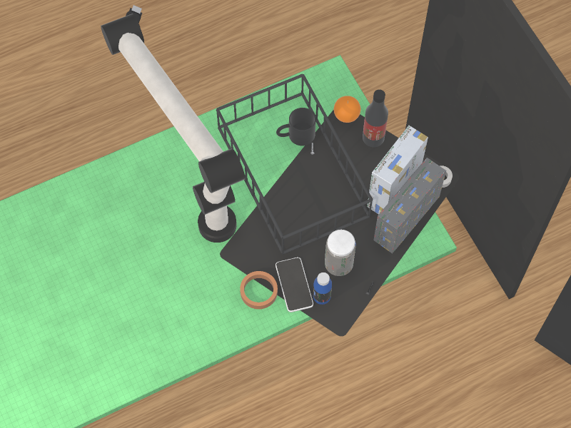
Next: the surface at <36, 147> or the bottle near <375, 120>, which is closer to the camera? Answer in a sentence.
Answer: Comparing the surface at <36, 147> with the bottle near <375, 120>, the nearer to the camera is the bottle near <375, 120>.
how far away is the surface at <436, 153> from the camera in this shot
Give it in meters. Round it. Answer in a sentence.
Answer: The z-distance from the camera to the surface at <436, 153> is 4.0 meters.
Tell me if the jar near <340, 252> is nearer to the camera than 5 meters. (yes/no)
Answer: Yes.
what is distance of the surface at <433, 193> to the camera
Give it in meters. Round it. Answer in a sentence.
Answer: Looking through the camera, the surface at <433, 193> is about 3.2 meters away.
Straight-line distance, the jar near <340, 252> to the bottle near <375, 120> (meters)? Round it. Answer in a sentence.
Answer: The real-world distance between the jar near <340, 252> and the bottle near <375, 120> is approximately 0.4 meters.
Range to the mug near <300, 127> (meters)? Round it. Answer in a sentence.
Answer: The mug near <300, 127> appears at a camera distance of 3.4 meters.
